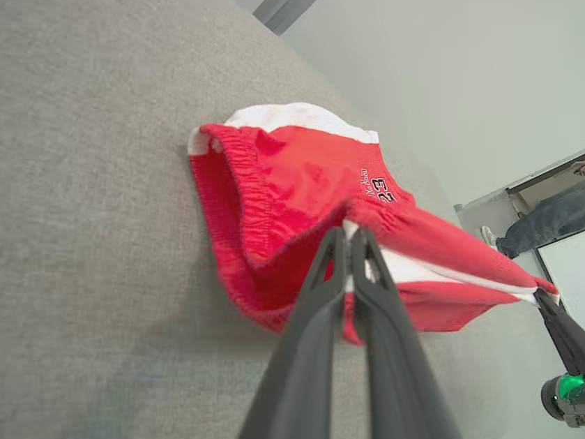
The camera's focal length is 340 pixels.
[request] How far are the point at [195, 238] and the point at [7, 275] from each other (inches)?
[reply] Approximately 3.2 in
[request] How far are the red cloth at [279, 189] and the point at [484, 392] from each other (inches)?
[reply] Approximately 15.4 in
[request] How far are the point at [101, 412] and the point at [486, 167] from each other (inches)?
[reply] Approximately 48.7 in
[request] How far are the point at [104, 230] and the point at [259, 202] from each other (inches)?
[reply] Approximately 3.4 in
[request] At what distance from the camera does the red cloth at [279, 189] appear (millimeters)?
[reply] Approximately 242 mm
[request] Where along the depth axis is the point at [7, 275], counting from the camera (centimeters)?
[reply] Approximately 14.1 cm
